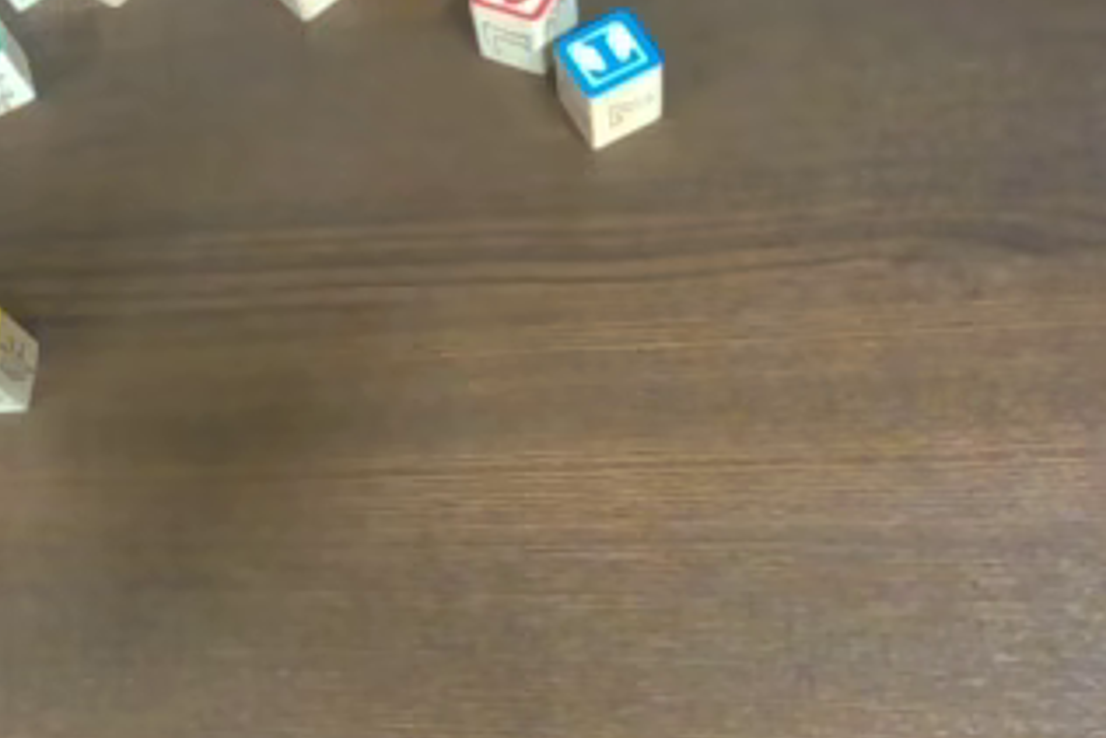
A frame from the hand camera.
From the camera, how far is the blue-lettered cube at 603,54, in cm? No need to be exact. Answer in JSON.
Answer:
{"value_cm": 41}
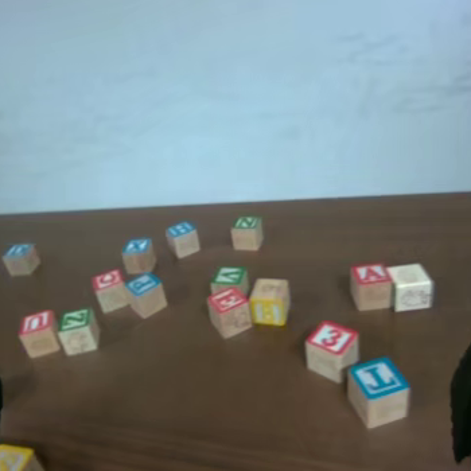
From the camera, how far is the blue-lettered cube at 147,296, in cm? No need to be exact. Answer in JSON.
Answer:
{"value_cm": 45}
